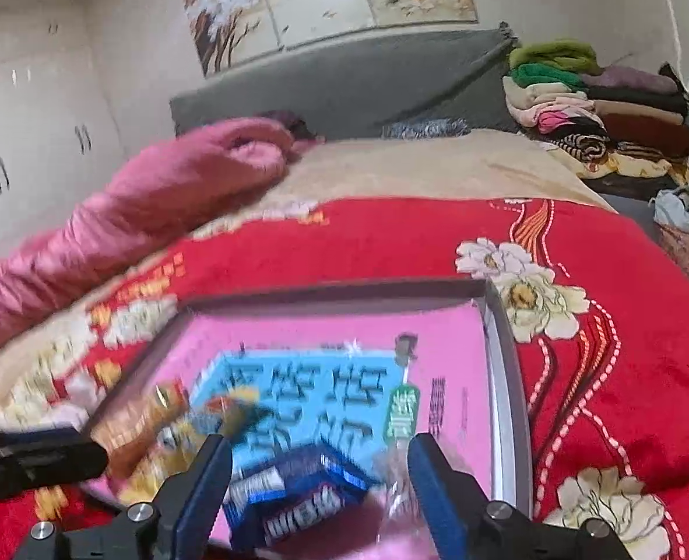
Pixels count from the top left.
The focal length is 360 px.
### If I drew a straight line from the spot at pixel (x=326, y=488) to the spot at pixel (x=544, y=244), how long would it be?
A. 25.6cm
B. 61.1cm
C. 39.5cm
C

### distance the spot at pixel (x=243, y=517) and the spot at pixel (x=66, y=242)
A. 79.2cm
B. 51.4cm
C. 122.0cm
A

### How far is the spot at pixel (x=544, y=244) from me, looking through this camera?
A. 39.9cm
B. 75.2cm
A

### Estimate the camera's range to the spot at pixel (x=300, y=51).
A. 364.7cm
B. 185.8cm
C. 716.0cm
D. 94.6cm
B

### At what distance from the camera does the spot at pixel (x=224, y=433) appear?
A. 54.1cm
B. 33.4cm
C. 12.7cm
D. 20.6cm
D

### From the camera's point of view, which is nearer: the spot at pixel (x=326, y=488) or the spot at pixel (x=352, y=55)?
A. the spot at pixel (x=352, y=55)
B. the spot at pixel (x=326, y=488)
B

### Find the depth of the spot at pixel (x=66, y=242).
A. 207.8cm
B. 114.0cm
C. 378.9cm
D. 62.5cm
D

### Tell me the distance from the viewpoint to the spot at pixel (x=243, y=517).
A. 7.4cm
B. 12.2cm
B

